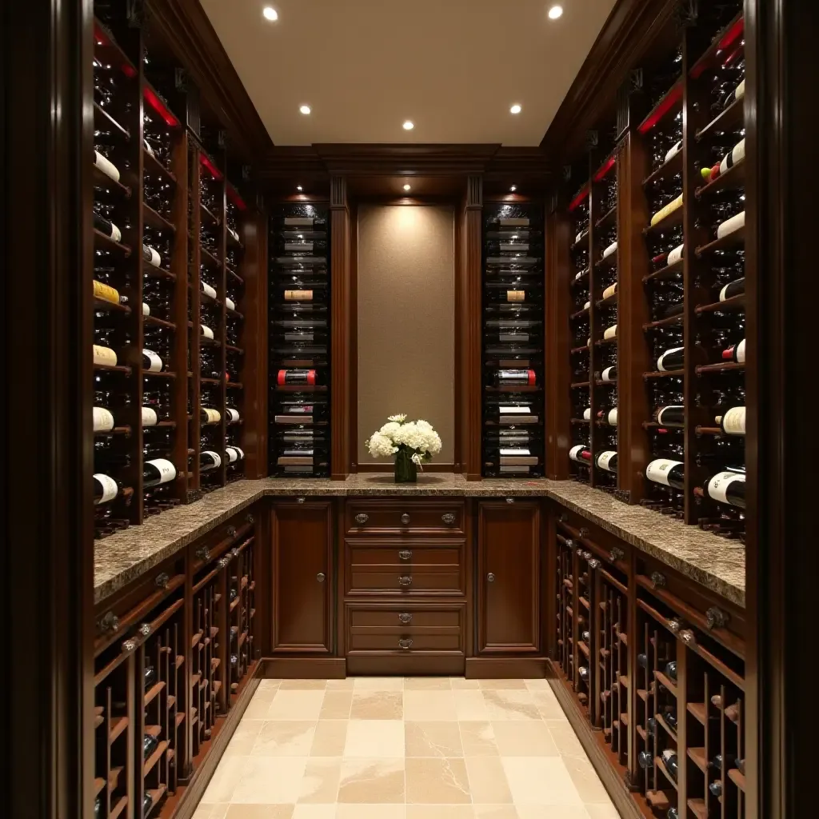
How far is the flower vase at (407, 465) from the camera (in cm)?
357.8
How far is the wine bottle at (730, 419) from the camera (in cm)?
182.3
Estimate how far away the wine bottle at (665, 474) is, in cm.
234.4
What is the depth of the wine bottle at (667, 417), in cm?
234.4
